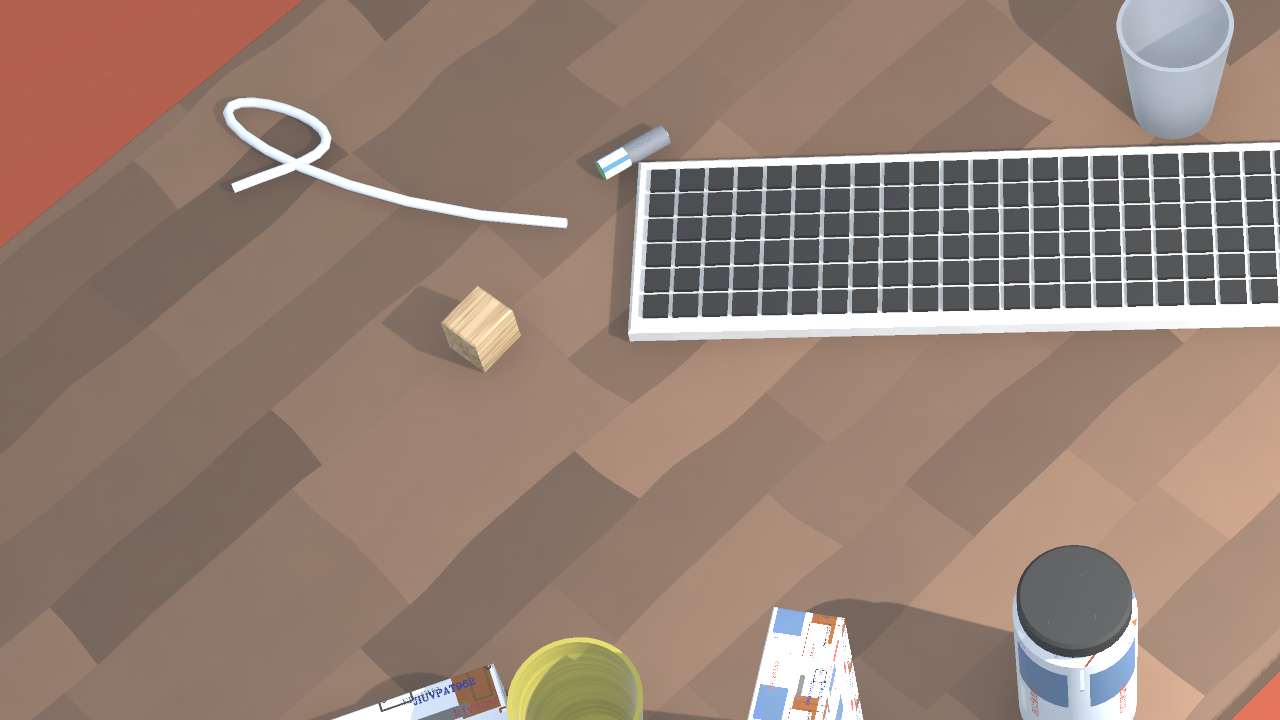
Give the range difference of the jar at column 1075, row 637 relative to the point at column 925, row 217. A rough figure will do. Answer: Approximately -0.3 m.
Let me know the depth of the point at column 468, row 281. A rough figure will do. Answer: Approximately 2.0 m.
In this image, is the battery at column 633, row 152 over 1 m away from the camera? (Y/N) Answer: Y.
